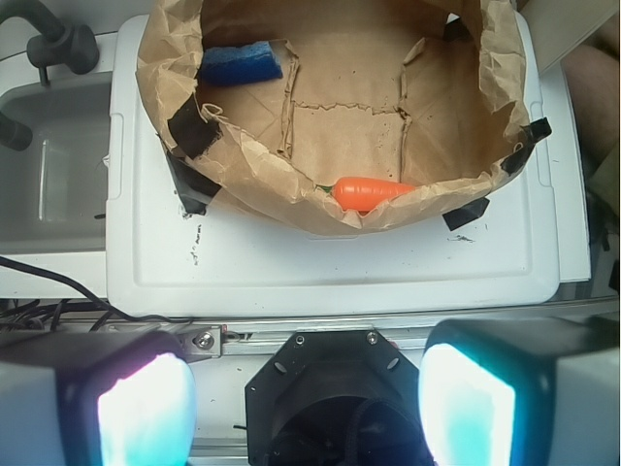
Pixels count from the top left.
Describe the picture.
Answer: A robot gripper is above a white surface with an open brown paper bag holding a carrot and a blue sponge-like block, next to a grey sink.
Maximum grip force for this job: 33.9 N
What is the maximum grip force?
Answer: 33.9 N
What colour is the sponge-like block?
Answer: The sponge-like block is blue.
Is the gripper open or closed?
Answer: It is open.
How far off is the shallow brown paper bag seen at x=253, y=175 from whoever took this picture? No need to be exact. Tell me briefly.
Answer: 17 centimetres.
